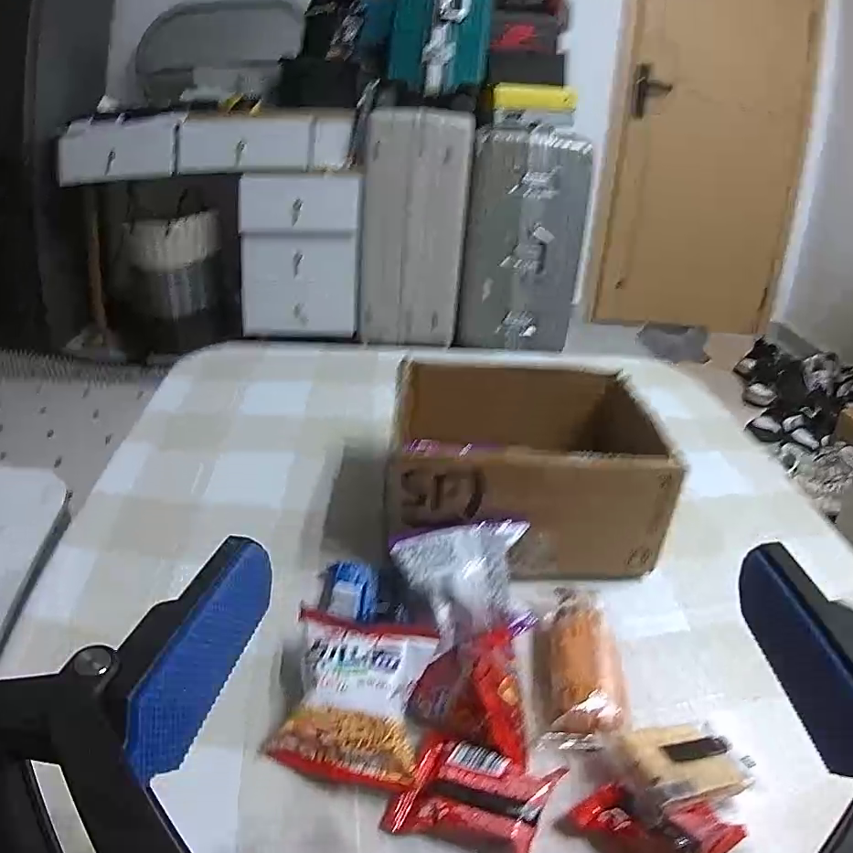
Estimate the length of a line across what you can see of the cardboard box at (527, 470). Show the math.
Real span ≈ 24.2 cm
Edges: (390, 457), (681, 486)
Apparent span = √((681 − 390)² + (486 − 457)²) = 292 px
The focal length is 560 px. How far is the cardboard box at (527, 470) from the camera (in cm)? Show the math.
Distance = focal length × real span ÷ apparent span = 560 × 24.2 ÷ 292 = 46.4 cm
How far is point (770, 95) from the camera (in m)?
2.242
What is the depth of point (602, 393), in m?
0.628
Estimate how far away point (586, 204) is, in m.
1.881
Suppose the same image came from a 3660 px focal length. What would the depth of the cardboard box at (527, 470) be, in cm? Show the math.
Distance = focal length × real span ÷ apparent span = 3660 × 24.2 ÷ 292 = 303.3 cm
